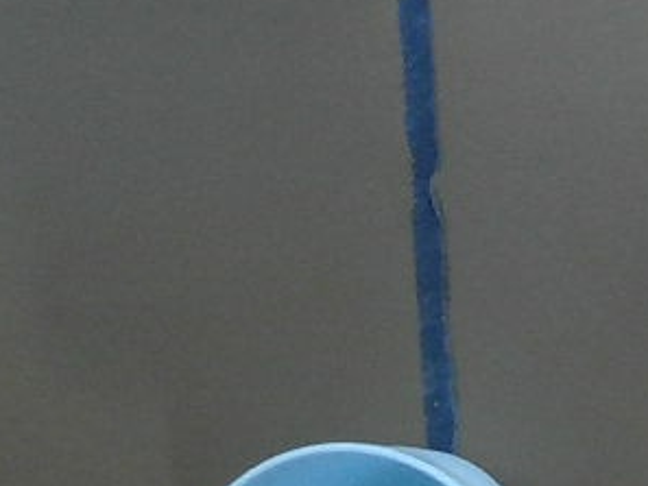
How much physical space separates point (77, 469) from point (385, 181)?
0.126 meters

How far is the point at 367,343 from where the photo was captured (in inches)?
11.53

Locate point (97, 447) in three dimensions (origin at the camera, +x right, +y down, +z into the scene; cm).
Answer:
(-6.7, 6.1, 31.4)

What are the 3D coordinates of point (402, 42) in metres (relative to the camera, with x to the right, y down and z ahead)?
(0.023, -0.059, 0.299)

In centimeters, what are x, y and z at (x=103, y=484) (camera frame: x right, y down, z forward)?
(-6.5, 7.2, 31.2)

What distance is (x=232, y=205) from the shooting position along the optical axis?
1.014 feet

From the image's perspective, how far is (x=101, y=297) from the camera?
318 millimetres

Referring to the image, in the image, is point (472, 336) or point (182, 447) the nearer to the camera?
point (472, 336)

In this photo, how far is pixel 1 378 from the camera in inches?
12.79

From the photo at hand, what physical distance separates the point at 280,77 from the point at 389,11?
38mm

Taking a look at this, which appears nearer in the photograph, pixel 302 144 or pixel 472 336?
pixel 472 336

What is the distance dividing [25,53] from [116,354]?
0.326 ft

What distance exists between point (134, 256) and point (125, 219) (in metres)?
0.012

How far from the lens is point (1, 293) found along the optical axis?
328 millimetres

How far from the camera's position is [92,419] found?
1.034ft

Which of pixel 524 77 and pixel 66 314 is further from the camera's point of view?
pixel 66 314

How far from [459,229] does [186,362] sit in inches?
3.57

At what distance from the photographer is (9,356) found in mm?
325

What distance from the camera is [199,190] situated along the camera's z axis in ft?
1.025

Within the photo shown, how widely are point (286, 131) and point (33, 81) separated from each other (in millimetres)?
84

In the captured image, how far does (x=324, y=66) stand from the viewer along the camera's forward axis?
12.00 inches
